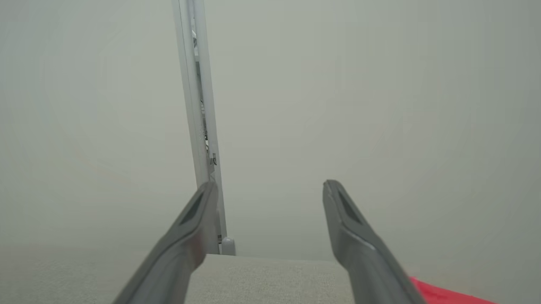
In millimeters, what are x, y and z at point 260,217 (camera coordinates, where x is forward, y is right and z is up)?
(736, -27, -182)

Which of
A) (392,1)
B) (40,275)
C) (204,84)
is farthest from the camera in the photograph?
(204,84)

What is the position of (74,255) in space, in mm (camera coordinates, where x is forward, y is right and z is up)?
(502, -385, -204)

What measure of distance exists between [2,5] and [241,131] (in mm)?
803

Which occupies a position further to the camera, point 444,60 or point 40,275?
point 444,60

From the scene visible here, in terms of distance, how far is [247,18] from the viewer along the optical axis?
24.05 inches

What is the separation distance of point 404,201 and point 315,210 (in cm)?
21.8

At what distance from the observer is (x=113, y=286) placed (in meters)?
0.401

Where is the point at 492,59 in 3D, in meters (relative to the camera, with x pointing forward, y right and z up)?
(0.519, 0.451, 0.187)

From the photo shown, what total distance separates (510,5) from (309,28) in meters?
0.394

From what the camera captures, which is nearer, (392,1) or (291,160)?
(392,1)

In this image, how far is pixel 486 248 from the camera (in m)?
0.623

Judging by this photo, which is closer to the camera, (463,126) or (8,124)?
(463,126)

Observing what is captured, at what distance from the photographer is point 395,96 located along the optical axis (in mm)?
584

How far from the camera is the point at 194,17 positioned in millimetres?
634

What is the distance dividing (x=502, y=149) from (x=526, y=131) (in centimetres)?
5.6

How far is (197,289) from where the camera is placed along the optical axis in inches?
15.29

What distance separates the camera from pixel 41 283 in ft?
1.360

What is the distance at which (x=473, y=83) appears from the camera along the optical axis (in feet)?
1.766

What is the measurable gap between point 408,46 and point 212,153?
0.534m

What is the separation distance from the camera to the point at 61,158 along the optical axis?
0.799m

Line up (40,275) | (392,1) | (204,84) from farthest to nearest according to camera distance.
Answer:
1. (204,84)
2. (392,1)
3. (40,275)

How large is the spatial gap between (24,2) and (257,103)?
28.86 inches
